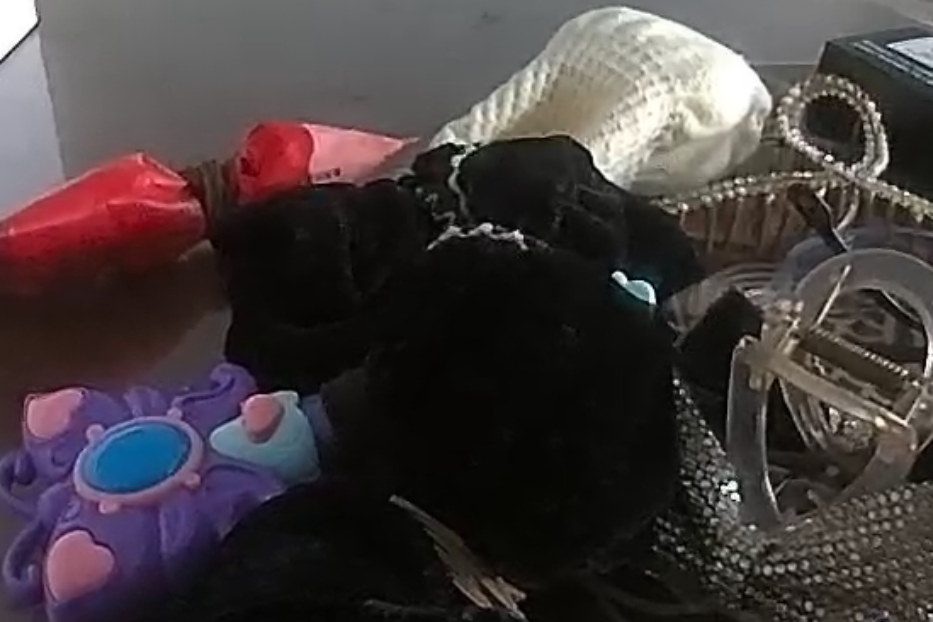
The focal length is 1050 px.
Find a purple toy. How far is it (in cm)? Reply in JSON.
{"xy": [116, 480], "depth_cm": 17.9}
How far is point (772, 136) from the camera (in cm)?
27.6
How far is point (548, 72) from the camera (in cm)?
27.5
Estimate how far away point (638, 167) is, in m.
0.27
